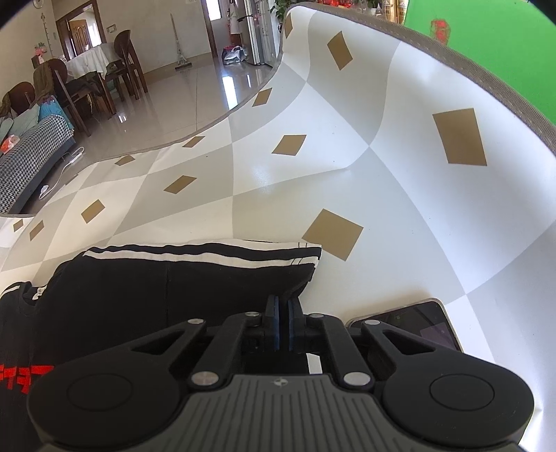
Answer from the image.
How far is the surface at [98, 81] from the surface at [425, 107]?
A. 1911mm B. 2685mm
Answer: B. 2685mm
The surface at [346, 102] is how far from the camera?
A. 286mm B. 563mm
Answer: A. 286mm
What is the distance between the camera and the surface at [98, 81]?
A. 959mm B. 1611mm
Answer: B. 1611mm
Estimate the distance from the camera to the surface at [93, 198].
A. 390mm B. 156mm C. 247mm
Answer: A. 390mm
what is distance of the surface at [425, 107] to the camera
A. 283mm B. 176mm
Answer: B. 176mm
